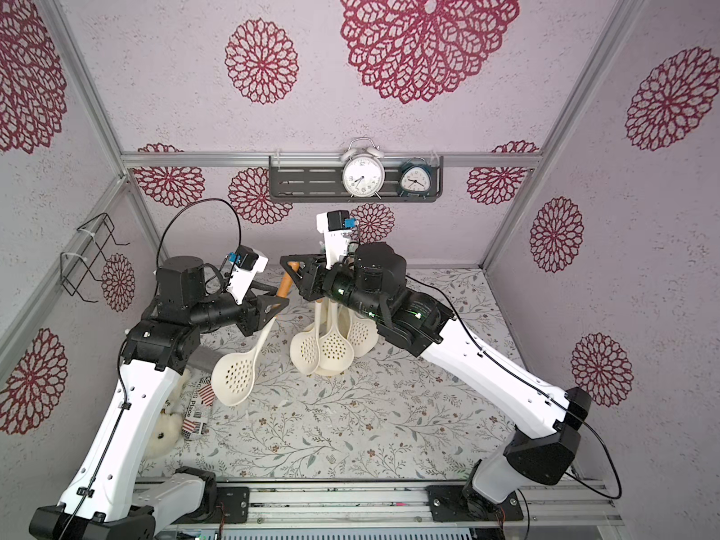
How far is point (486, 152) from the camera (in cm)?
95.1
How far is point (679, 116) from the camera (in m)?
0.620
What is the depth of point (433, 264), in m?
1.265
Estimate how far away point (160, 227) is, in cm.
114.1
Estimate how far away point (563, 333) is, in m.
0.912
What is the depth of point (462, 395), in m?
0.926
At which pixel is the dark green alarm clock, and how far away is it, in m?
(416, 180), 0.915 m
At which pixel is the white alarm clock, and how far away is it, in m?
(364, 173), 0.887 m
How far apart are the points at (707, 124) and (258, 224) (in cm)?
103.0
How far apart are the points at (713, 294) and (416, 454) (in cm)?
63.4
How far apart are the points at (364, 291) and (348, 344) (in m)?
0.395
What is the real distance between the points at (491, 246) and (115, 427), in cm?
123.8
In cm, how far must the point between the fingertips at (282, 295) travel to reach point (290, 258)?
9.7
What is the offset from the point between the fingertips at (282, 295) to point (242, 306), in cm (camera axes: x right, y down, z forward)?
-5.9, 1.9, -8.6
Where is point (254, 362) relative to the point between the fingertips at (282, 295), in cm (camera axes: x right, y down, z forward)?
-6.2, 13.7, 4.6
